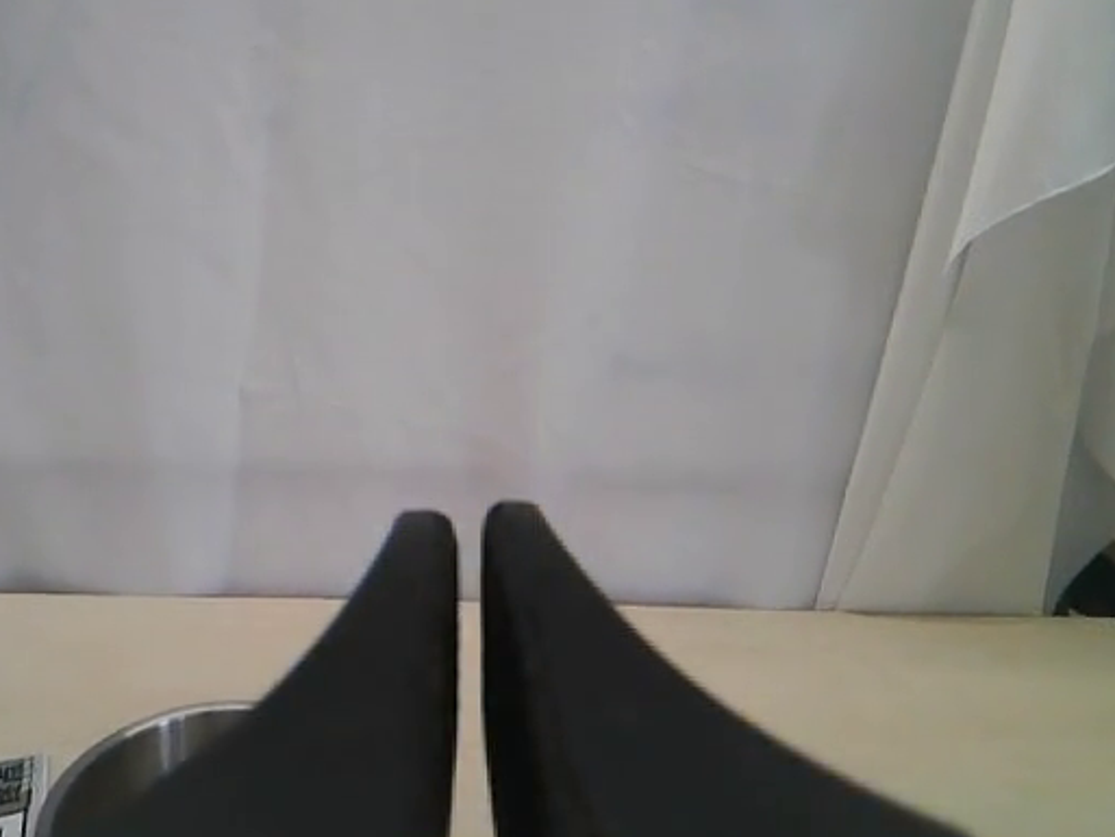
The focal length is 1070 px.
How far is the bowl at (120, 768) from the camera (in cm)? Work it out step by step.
Physical size ≈ 12.3 cm
Opposite edges: (39, 822), (214, 705)
Apparent size = √((214 - 39)² + (822 - 705)²) = 211 px
Distance = focal length × physical size / apparent size = 1070 × 12.3 / 211 = 62.4 cm
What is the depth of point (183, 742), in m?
0.660
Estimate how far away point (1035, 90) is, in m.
0.675
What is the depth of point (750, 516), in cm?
84.3
